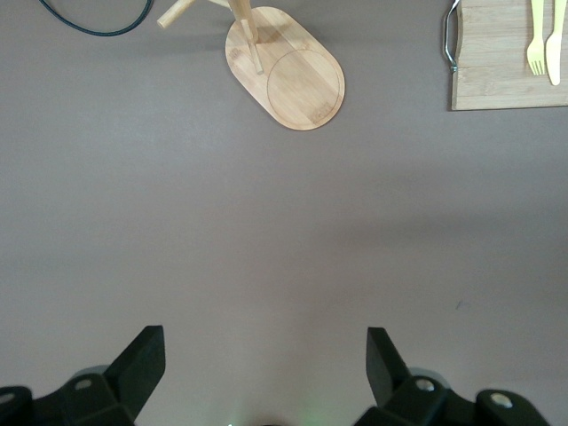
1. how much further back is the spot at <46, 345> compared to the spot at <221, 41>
Depth difference is 108 mm.
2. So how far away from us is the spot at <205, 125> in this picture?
I'd estimate 590 mm.
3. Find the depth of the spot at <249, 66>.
562 mm, roughly.
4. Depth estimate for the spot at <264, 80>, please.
It's roughly 566 mm from the lens.
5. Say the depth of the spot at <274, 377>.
I'd say 685 mm.
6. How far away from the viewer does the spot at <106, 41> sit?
That's 564 mm.
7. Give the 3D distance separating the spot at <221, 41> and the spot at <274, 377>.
approx 628 mm
